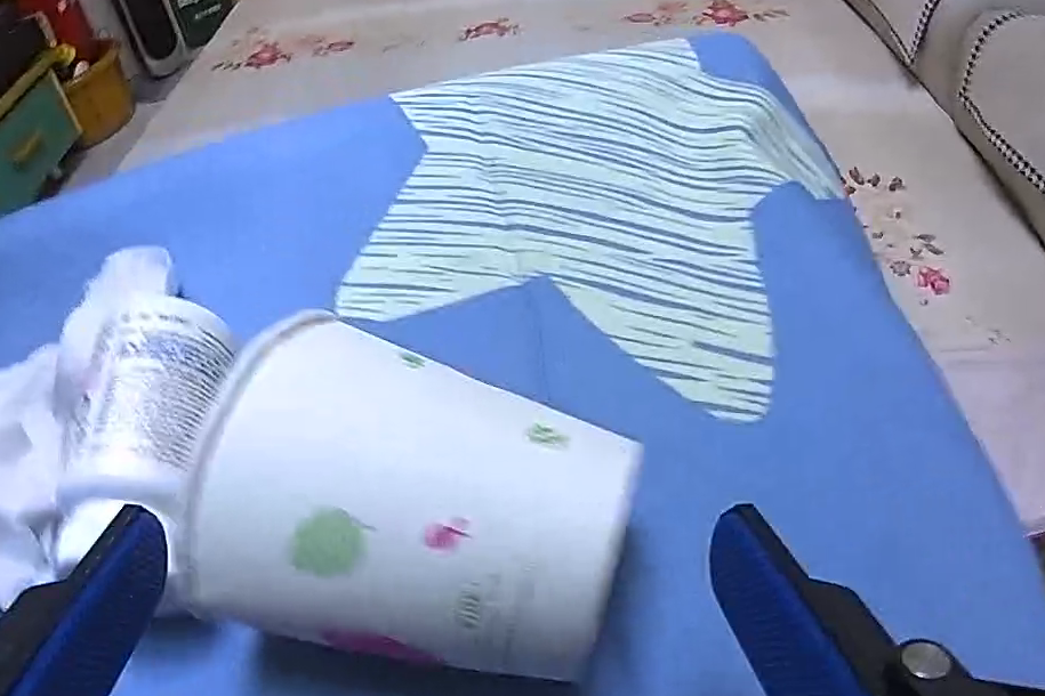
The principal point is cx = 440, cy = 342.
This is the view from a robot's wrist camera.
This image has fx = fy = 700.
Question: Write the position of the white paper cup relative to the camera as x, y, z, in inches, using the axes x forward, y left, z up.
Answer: [5.0, 0.1, -1.5]

